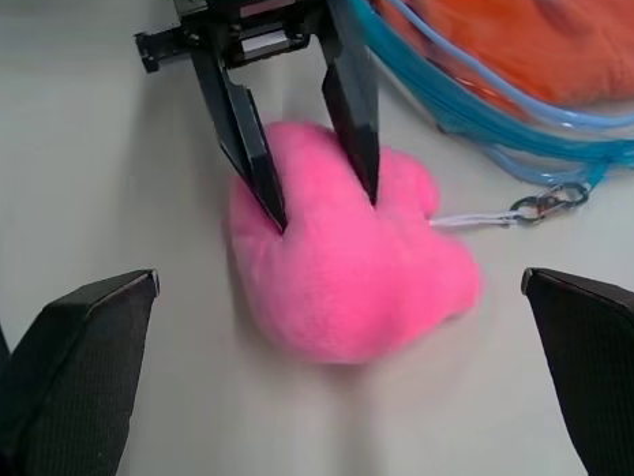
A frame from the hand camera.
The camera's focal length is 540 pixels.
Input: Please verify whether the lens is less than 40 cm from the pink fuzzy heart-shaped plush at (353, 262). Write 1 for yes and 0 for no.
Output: 1
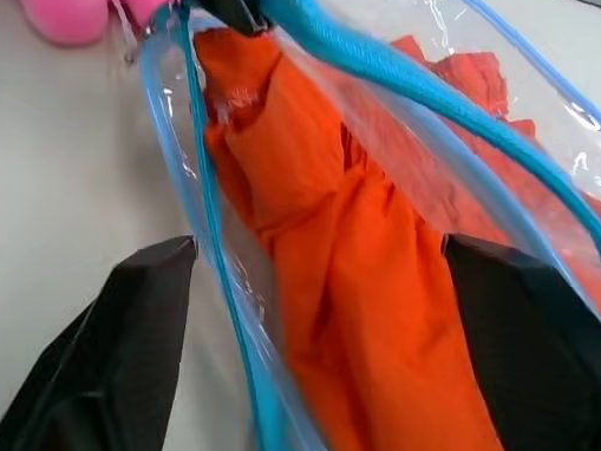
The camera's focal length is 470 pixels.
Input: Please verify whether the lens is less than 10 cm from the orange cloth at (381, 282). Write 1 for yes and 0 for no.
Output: 0
